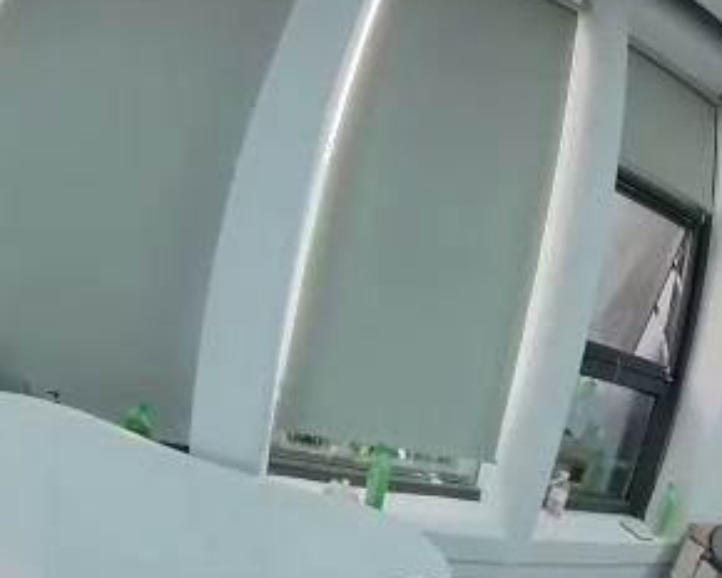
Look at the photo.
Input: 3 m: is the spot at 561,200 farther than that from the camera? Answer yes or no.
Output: No.
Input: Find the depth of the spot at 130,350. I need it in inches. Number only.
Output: 43.7
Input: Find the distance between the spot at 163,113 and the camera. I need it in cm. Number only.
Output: 119.6
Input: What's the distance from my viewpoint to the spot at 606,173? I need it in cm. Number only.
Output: 109.2
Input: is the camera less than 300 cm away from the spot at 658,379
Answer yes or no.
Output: Yes.
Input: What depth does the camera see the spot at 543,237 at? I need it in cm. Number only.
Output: 123.3
